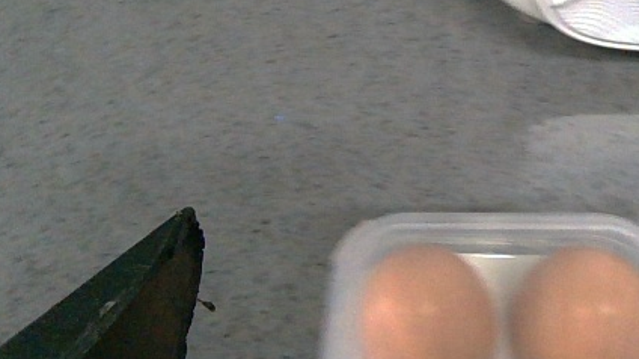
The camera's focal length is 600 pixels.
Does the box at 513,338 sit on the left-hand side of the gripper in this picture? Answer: no
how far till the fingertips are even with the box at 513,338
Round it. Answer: 0.03 m.
